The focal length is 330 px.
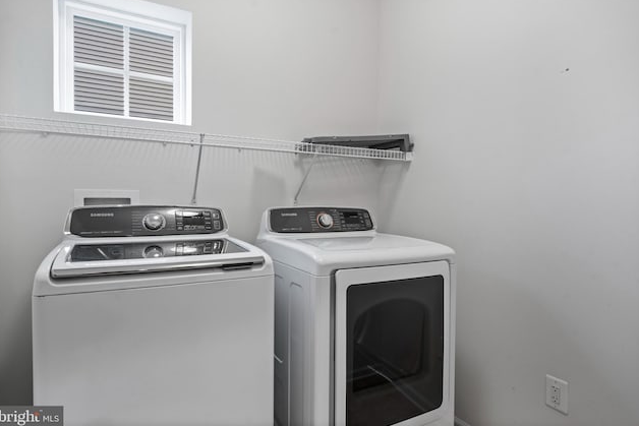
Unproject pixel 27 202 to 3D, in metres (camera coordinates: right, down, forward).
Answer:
(-1.24, -0.04, 1.42)

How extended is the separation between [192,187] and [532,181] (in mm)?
1613

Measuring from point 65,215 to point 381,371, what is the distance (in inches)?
59.8

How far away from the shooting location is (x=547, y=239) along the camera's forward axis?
4.60 feet

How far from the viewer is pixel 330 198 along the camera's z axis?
217 centimetres

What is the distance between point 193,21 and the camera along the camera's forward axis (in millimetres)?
1736

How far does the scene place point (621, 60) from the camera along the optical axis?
3.88 ft

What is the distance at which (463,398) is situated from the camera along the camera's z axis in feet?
5.75

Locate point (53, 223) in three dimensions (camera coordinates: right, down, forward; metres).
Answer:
(-1.17, 0.04, 1.46)

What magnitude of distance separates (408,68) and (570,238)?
1.32 meters

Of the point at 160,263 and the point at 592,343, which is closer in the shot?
the point at 160,263

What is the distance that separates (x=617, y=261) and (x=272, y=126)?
66.3 inches

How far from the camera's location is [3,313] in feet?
4.55

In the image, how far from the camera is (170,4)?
1681 millimetres

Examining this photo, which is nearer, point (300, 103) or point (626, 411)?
point (626, 411)

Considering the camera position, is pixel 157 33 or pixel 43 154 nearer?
pixel 43 154

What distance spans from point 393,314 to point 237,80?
1459 millimetres

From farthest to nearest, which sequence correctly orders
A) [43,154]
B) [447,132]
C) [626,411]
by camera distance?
[447,132] > [43,154] > [626,411]

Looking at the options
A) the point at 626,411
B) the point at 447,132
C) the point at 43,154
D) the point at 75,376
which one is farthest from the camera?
the point at 447,132

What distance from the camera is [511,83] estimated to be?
4.98 feet

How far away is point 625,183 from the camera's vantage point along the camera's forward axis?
1180 millimetres

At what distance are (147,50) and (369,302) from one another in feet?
5.77

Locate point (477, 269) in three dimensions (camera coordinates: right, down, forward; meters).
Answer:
(0.80, 0.29, 1.69)
